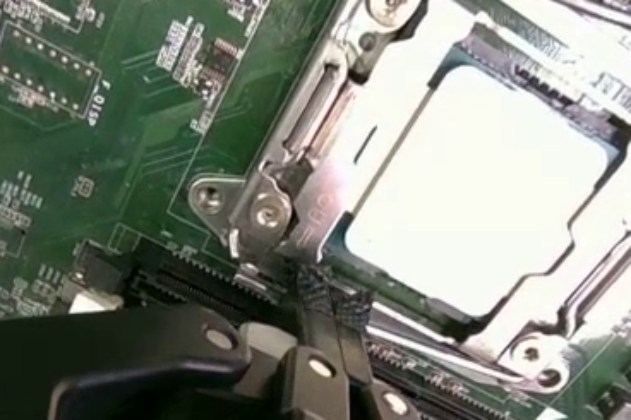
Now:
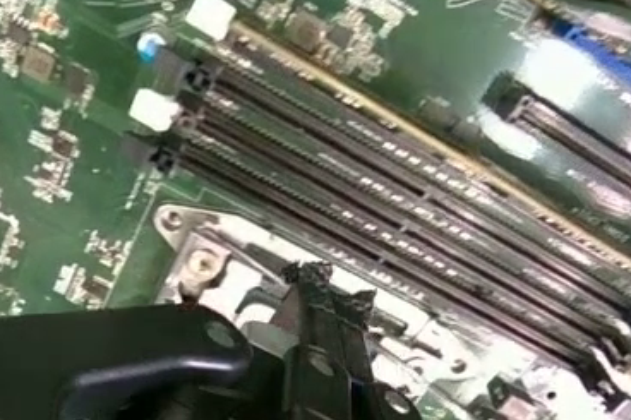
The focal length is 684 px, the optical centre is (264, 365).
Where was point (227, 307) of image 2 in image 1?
[419, 73]
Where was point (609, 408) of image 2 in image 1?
out of view
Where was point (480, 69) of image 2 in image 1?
out of view
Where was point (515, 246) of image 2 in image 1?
out of view
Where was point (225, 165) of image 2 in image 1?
out of view
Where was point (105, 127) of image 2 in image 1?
out of view
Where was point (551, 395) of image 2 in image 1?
out of view
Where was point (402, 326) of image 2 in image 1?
out of view
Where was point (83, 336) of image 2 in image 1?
on the gripper
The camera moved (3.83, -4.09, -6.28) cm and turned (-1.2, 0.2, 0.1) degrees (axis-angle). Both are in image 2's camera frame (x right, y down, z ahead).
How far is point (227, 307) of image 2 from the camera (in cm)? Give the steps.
Same point in image 1: (419, 73)
Lens distortion: small
With the camera's turn undone = (419, 73) rotated by (1.2, -0.2, -0.1) degrees = (417, 56)
Shift in y = 56 - 307 = -251 px
Pixels from centre = 56 - 365 = -309 px
Depth = (focal length * move down - pixels from centre * move ahead) / shift = (684 * (-4.09) - (-309) * (-6.28)) / (-251) = (-2797.56 - 1940.52) / (-251) = -4738.08 / (-251) = 18.9 cm
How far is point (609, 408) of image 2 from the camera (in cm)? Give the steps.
Same point in image 1: out of view, so can't triangulate
Estimated depth: about 18.8 cm
